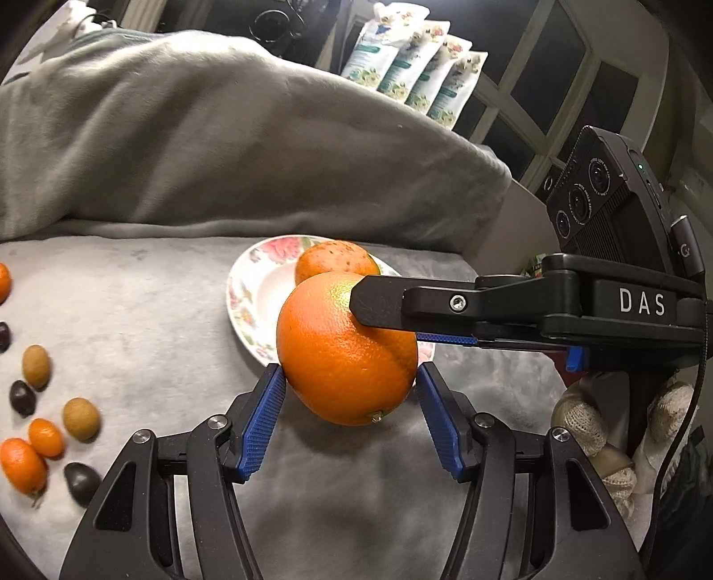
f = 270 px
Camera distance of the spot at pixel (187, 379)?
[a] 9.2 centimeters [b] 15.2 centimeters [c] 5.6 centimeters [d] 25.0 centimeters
b
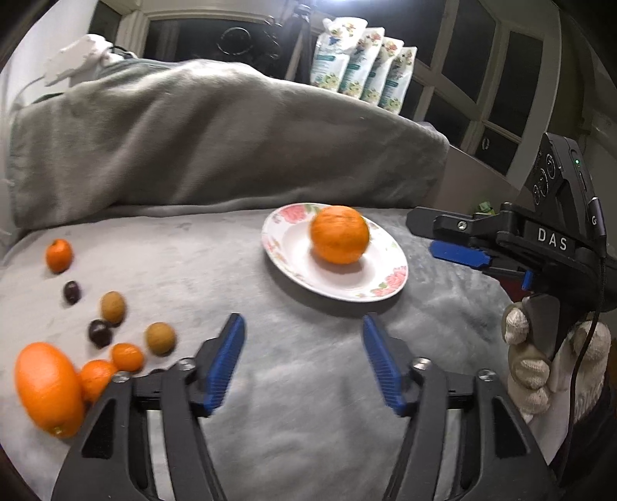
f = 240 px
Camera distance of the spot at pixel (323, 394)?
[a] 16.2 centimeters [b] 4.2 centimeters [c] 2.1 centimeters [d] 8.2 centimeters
a
